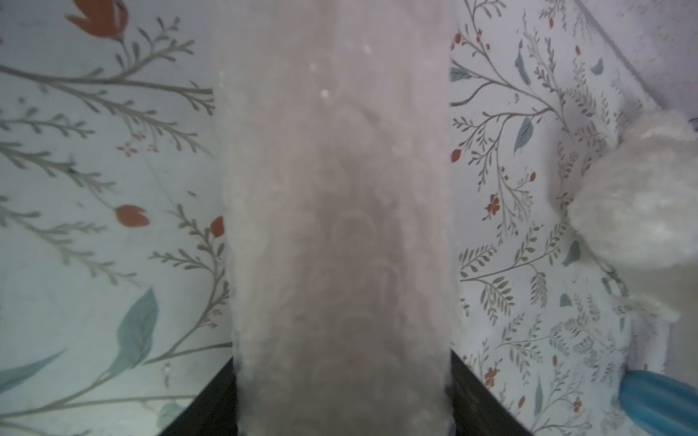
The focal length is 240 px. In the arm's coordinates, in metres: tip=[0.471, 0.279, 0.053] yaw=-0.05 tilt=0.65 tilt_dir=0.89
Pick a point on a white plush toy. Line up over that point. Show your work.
White plush toy: at (633, 208)
Going straight down, the gripper lands at: (324, 326)
Offset right in the image ≈ 0.180 m
Offset up in the image ≈ 0.057 m
Image right, in the arm's axes = (cos(yaw), sin(yaw)) = (cos(-0.05), sin(-0.05)) = (0.999, -0.050)
Image up, in the arm's axes = (-sin(yaw), cos(yaw)) = (0.050, 0.999)
Move = offset right · image right + offset up · image up = 0.180 · (0.999, -0.050) + 0.057 · (0.050, 0.999) = (0.183, 0.048) m
Target = tip + move = (0.471, 0.279) + (0.183, 0.048) = (0.654, 0.327) m
Distance to move = √(0.183² + 0.048²) = 0.189 m
Lined up to begin with (within 0.02 m)? 0.189 ≥ 0.02, so no
